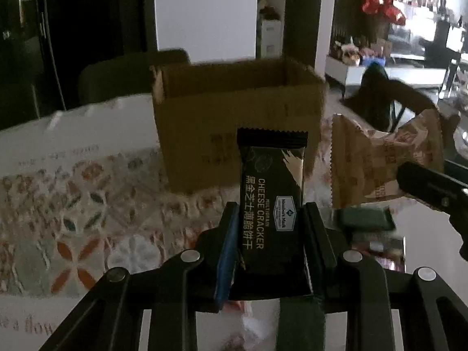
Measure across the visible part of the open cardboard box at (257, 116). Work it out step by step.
Physical size ≈ 22.1 cm
Endpoints: (157, 133), (324, 105)
Size in the image = √((324 - 157)² + (133 - 105)²) = 169 px
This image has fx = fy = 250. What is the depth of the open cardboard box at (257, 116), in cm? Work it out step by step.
Distance = focal length × physical size / size in the image = 250 × 22.1 / 169 = 32.7 cm
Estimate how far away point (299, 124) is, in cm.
34.3
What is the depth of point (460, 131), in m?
1.418
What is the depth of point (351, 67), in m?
2.212
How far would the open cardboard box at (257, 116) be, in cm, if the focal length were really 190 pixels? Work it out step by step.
Distance = focal length × physical size / size in the image = 190 × 22.1 / 169 = 24.8 cm
